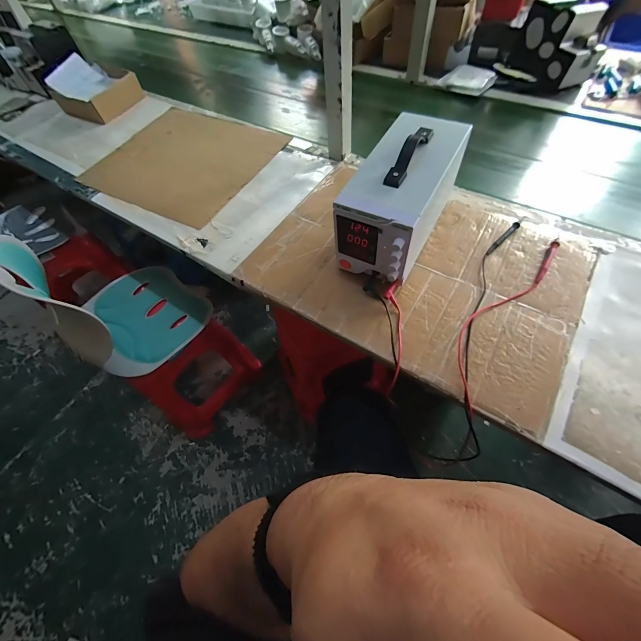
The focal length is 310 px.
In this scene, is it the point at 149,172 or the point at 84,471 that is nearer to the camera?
the point at 149,172

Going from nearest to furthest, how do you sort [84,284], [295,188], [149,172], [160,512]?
[295,188], [149,172], [160,512], [84,284]

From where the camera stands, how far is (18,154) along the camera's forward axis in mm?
902

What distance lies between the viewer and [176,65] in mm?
1201

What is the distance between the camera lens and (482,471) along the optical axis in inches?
41.33

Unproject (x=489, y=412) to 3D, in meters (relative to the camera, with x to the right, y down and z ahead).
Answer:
(0.234, 0.127, 0.426)

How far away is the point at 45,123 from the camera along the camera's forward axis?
3.262ft

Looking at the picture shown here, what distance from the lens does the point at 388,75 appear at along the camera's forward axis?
953 mm

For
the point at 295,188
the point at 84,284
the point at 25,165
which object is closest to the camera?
the point at 295,188

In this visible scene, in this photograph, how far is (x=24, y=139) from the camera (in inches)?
37.04

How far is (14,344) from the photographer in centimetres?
147.4

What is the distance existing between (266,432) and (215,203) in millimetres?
826

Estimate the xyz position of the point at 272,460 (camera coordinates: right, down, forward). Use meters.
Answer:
(-0.175, 0.504, 1.106)

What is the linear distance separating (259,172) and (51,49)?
0.926 metres

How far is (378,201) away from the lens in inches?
17.42

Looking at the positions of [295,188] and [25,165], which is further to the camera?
[25,165]

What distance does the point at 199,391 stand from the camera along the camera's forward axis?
49.78 inches

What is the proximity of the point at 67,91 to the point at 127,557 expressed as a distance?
1.500 m

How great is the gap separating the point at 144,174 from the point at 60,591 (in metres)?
1.250

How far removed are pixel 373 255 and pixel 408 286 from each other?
0.095 m

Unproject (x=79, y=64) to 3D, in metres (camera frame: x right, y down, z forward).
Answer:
(-0.754, -0.802, 0.961)

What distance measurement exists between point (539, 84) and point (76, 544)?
198.1 centimetres
